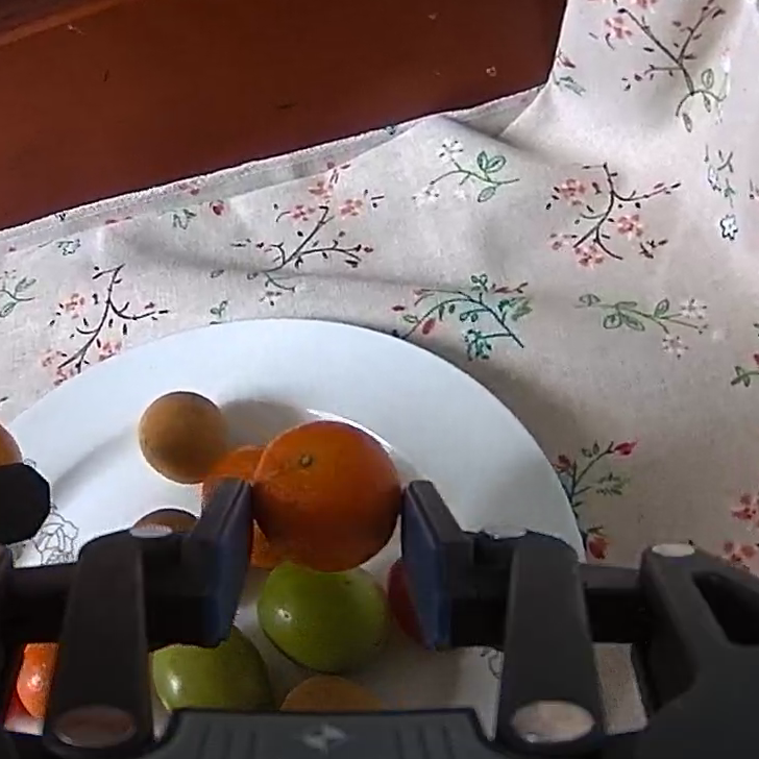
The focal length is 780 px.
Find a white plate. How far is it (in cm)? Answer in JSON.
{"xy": [271, 373], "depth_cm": 25.3}
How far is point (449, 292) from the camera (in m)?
0.264
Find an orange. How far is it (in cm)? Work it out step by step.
Position in the image: (323, 487)
Edge pixels: (326, 420), (326, 571)
Size in pixels = 571 - 420 = 151 px
Physical size ≈ 2.9 cm
Distance from the camera = focal length × physical size / size in pixels = 780 × 2.9 / 151 = 15.0 cm
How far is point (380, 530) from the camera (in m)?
0.138
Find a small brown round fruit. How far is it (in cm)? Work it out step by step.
Position in the image: (185, 431)
Edge pixels: (147, 406), (216, 462)
Size in pixels = √((216 - 147)² + (462 - 406)²) = 89 px
Physical size ≈ 2.7 cm
Distance from the camera = focal length × physical size / size in pixels = 780 × 2.7 / 89 = 23.7 cm
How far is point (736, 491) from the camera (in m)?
0.195
